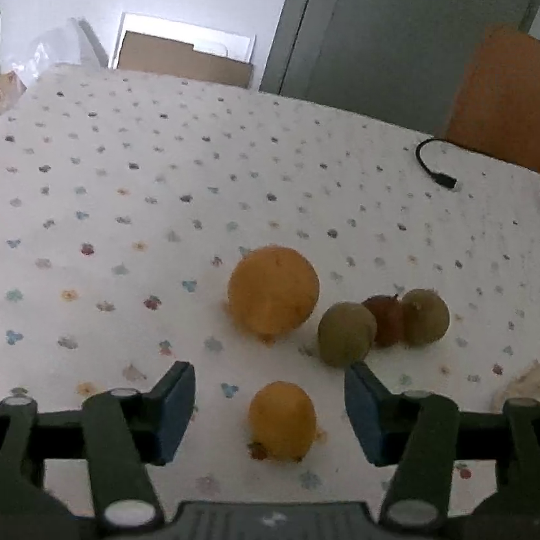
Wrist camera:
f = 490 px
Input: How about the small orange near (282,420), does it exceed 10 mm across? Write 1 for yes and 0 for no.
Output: 1
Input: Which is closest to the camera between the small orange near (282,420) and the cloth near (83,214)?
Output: The small orange.
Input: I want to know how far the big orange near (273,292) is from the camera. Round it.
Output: Around 20 cm.
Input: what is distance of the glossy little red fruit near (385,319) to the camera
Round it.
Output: Around 22 cm.
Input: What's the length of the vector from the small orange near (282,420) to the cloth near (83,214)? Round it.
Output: Around 15 cm.
